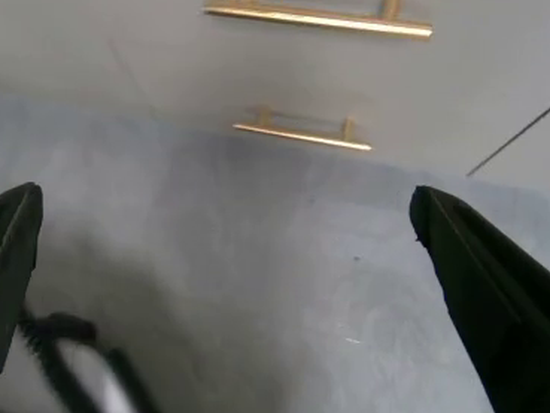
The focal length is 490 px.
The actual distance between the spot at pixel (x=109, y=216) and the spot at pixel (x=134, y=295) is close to 12.4 cm.
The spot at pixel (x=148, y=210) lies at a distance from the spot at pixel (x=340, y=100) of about 35.0 cm.
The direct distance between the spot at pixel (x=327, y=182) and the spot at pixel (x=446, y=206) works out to 58.1 cm.
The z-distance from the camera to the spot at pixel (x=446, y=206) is 12.9 cm.
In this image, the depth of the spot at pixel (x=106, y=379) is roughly 65.0 cm.
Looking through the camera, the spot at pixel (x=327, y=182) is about 70.8 cm away.
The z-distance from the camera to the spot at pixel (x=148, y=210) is 70.2 cm.
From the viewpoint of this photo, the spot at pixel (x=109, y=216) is 70.2 cm away.
